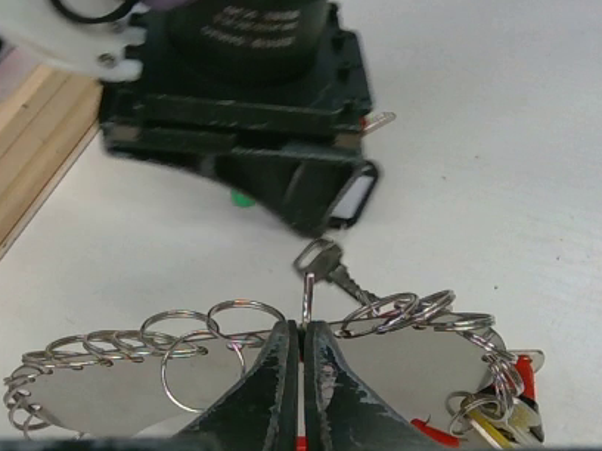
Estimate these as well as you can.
**Question:** depth of the spot at <140, 109>
Tell me briefly.
**Answer:** It's 7.7 in away.

**Question:** Compared with the spot at <555, 182>, is the spot at <341, 151> closer to the camera? Reply YES or NO.
**Answer:** YES.

**Question:** Which of the two, the spot at <444, 401> or the spot at <47, 170>, is further from the camera? Tell me briefly.
**Answer:** The spot at <47, 170> is more distant.

**Question:** How far away does the spot at <549, 360> sit from the point where this was shot? Tell me briefly.
**Answer:** About 8.9 in.

**Question:** I need to know if the spot at <415, 65> is closer than 20 in to the camera. Reply YES or NO.
**Answer:** YES.

**Question:** Say how far the spot at <415, 65> is from the spot at <47, 170>. Tell me briefly.
**Answer:** It comes to 9.5 in.

